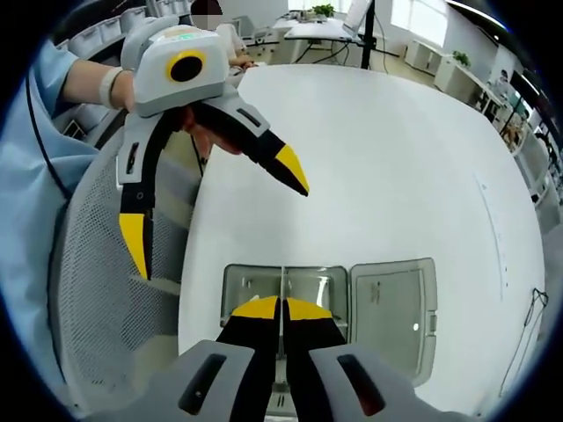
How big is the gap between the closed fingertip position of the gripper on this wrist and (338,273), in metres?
0.062

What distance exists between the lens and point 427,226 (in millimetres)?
212

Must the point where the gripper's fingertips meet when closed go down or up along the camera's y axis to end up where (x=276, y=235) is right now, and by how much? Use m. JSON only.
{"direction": "up", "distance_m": 0.037}

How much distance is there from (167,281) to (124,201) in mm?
188

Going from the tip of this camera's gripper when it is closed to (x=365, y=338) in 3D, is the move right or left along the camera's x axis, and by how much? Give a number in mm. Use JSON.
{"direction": "right", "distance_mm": 79}

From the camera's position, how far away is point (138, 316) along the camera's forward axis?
0.180 meters

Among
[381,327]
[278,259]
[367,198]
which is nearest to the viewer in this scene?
[381,327]

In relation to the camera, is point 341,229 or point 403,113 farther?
point 403,113

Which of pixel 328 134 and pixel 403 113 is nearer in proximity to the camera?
pixel 328 134

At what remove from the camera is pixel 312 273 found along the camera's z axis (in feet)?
0.547

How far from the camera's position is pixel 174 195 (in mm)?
244

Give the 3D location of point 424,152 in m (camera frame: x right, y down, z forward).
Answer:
(0.281, -0.123, 0.273)

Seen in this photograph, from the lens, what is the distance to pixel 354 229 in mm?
222

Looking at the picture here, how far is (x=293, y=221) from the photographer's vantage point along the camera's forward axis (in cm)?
23.4

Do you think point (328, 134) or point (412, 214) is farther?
point (328, 134)

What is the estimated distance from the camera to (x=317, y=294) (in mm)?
192

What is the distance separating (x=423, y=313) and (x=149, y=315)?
1.199ft

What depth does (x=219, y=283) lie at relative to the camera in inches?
8.12

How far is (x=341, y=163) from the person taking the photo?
26.8cm

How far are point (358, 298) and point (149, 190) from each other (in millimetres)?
206

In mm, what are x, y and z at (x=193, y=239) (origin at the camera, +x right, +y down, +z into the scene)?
(-121, 34, 234)

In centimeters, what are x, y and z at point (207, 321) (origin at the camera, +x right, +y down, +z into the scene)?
(-9.1, 12.9, 18.6)

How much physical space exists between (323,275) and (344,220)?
0.090 metres

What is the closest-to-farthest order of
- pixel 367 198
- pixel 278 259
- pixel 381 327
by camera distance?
pixel 381 327
pixel 278 259
pixel 367 198

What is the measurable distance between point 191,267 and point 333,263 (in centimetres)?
18.0

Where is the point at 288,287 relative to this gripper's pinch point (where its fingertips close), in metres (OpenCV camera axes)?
(0.004, 0.019, 0.071)

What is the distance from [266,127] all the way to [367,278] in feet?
0.581
